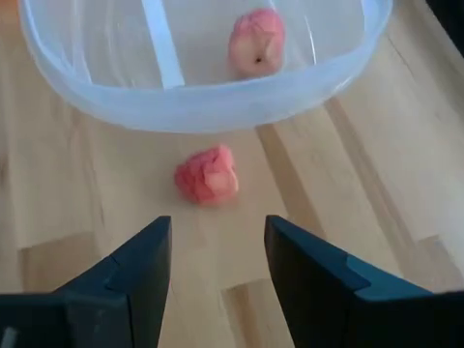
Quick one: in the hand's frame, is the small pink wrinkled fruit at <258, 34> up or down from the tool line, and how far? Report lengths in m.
0.067 up
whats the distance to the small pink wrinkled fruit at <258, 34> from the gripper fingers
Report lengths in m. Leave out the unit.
0.105
